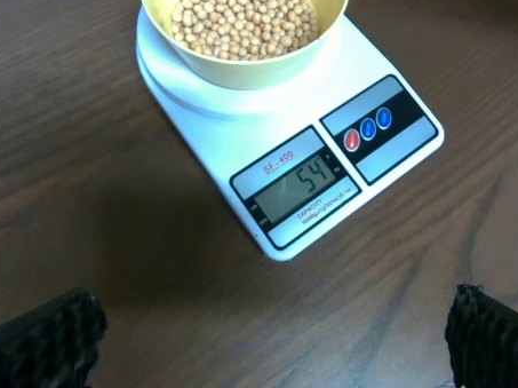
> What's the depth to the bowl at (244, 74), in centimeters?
The depth is 21.3 centimeters.
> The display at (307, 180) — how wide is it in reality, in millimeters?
It's about 20 millimeters across.
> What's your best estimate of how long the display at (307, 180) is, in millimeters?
Looks like 51 millimeters.
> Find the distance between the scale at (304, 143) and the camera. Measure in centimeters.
That's 24.5 centimeters.
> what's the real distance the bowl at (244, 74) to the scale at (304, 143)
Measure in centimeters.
The distance is about 6.0 centimeters.
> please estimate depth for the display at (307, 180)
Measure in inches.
The camera is 9.4 inches from the display at (307, 180).
